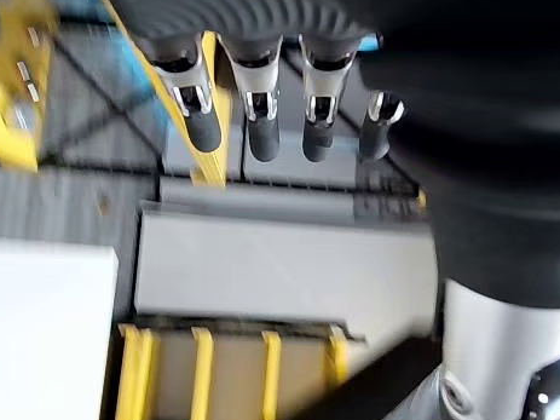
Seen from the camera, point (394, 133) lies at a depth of 7.7 cm.
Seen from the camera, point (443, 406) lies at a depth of 14.5 cm.
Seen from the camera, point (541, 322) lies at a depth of 8.8 cm.
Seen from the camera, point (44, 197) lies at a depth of 136.4 cm.
